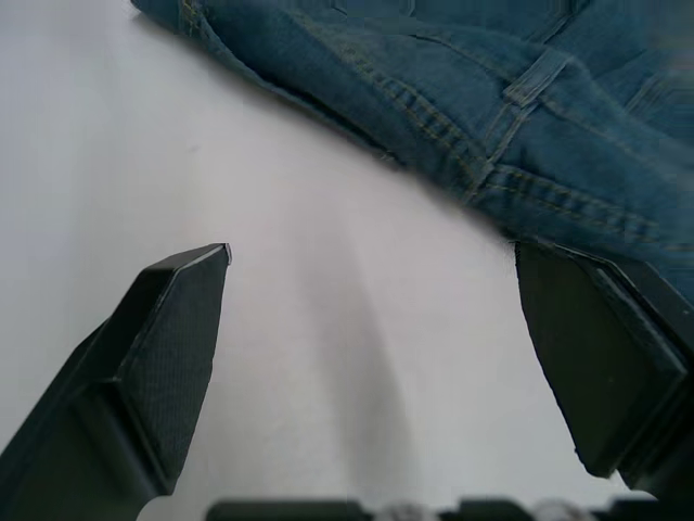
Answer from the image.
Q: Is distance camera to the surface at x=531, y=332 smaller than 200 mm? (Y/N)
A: Y
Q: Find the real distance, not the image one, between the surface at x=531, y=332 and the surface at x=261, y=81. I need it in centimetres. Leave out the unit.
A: 18.6
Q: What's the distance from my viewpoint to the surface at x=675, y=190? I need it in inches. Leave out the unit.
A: 6.9
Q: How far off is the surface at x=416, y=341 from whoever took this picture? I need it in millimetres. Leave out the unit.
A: 166
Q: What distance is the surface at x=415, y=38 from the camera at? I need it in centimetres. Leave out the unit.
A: 21.7
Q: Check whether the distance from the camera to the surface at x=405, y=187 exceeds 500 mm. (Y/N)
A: N
